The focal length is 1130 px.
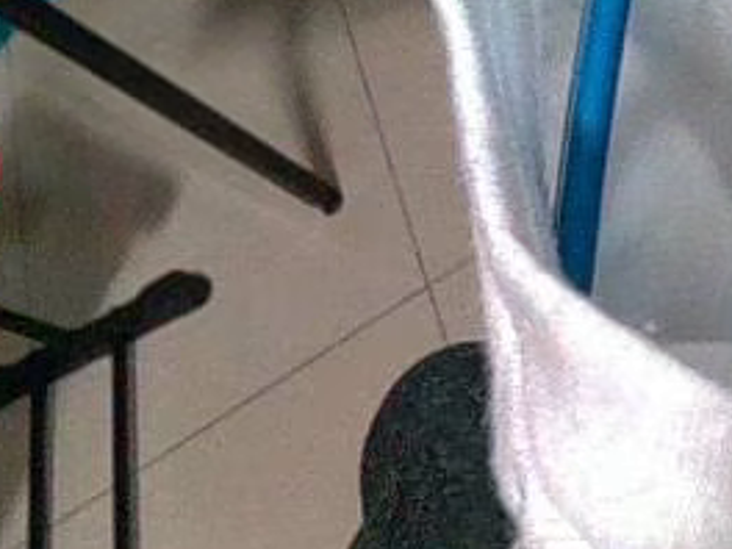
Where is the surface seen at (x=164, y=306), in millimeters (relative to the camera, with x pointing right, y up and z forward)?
(-203, -34, 1172)

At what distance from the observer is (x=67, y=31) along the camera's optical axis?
849 millimetres

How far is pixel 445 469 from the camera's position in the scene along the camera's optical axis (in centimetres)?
6.9

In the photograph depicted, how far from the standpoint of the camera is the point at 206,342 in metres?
1.15

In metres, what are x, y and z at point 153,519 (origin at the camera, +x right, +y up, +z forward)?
(-0.207, -0.244, 1.122)

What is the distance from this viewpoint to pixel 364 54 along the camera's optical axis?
113.0 cm

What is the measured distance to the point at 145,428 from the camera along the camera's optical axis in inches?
46.08

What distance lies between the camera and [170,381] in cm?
116.7

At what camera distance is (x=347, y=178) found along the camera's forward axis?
1.09 meters

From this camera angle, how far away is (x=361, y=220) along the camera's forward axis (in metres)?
1.07

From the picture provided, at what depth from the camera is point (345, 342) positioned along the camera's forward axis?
3.391 feet
